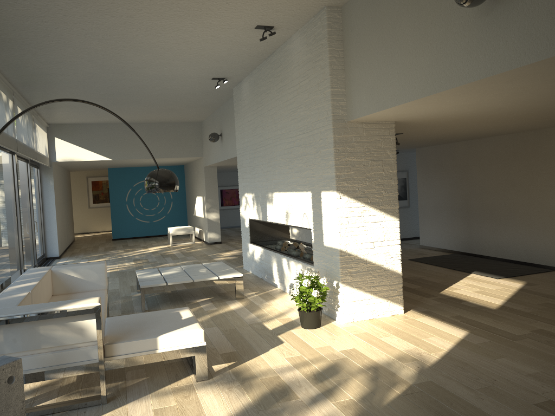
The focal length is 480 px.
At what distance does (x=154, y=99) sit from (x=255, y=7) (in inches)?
181

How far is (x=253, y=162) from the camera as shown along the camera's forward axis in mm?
7171

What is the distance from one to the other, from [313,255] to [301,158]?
1.08 m

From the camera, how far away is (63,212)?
494 inches

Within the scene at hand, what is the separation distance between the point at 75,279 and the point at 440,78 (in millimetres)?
4003

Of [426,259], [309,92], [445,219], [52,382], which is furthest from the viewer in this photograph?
[445,219]

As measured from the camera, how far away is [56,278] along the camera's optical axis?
4949 mm

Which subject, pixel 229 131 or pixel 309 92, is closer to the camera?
pixel 309 92

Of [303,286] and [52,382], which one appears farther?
[303,286]

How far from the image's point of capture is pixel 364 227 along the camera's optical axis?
4722mm

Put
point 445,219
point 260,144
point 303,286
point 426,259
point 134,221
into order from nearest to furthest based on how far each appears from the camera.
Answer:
point 303,286
point 260,144
point 426,259
point 445,219
point 134,221

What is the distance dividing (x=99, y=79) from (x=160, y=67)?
1.10 metres

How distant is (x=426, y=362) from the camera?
356cm

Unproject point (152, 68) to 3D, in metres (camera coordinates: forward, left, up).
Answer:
(6.49, 1.69, 1.80)

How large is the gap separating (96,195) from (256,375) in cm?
1596

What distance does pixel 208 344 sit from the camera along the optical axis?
4.26 metres

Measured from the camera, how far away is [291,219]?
19.1ft

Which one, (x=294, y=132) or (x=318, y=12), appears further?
(x=294, y=132)

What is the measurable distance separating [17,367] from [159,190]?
1627 mm

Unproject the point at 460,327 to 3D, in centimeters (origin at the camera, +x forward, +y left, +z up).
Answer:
(434, -165, -114)

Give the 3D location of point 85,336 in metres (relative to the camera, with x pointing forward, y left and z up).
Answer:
(3.19, 1.27, -0.89)

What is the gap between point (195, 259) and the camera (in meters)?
9.56

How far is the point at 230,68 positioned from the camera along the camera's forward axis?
22.1 feet
